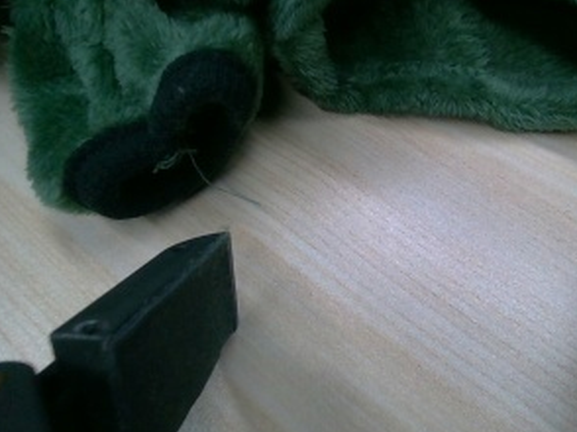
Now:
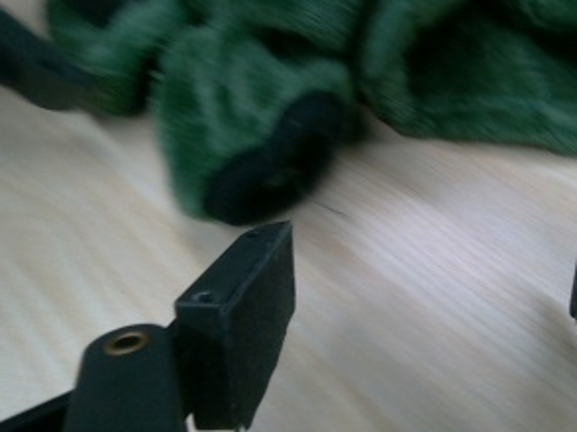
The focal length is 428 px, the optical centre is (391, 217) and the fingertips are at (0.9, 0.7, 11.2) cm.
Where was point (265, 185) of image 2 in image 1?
[154, 168]
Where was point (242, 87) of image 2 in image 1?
[118, 46]
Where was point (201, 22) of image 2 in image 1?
out of view
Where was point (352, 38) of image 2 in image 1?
out of view
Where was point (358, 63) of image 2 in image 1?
[268, 22]
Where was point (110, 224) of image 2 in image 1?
out of view
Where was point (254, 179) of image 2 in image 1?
[136, 161]
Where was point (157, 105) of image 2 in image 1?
[9, 66]
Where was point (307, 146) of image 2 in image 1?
[201, 118]
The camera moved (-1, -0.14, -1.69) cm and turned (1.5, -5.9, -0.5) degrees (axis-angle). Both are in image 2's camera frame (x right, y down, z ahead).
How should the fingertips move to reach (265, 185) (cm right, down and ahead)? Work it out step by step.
Match in image 1: (154, 168)
Lens distortion: small
Corrected for the turn = (154, 168) rotated by (-1.5, 5.9, 0.5) degrees = (210, 180)
Shift in x = 210 - 265 = -55 px
Pixels from centre = 210 - 391 = -181 px
Depth = (focal length * move right - pixels from centre * move ahead) / shift = (428 * (-1) - (-181) * (-1.69)) / (-55) = (-428 - 305.89) / (-55) = -733.89 / (-55) = 13.3 cm
Right of the camera = (x - centre x) * depth / focal length = (265 - 391) * 13.3 / 428 = -3.9 cm
Down from the camera = (y - centre y) * depth / focal length = (185 - 217) * 13.3 / 428 = -1.0 cm
Offset = (right, down, depth) - fingertips = (-3.9, -1.0, 13.3) - (0.9, 0.7, 11.2) = (-4.8, -1.7, 2.1) cm
Would closing now pinch that exact spot? no
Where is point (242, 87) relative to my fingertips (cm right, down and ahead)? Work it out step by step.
Match in image 1: (118, 46)
Lens distortion: small
Corrected for the turn = (118, 46) rotated by (-1.5, 5.9, 0.5) degrees = (180, 66)
Shift in x = 180 - 242 = -62 px
Pixels from centre = 180 - 391 = -211 px
Depth = (focal length * move right - pixels from centre * move ahead) / shift = (428 * (-1) - (-211) * (-1.69)) / (-62) = (-428 - 356.59) / (-62) = -784.59 / (-62) = 12.7 cm
Right of the camera = (x - centre x) * depth / focal length = (242 - 391) * 12.7 / 428 = -4.4 cm
Down from the camera = (y - centre y) * depth / focal length = (87 - 217) * 12.7 / 428 = -3.9 cm
Offset = (right, down, depth) - fingertips = (-4.4, -3.9, 12.7) - (0.9, 0.7, 11.2) = (-5.3, -4.6, 1.5) cm
Would closing now pinch that exact spot? no
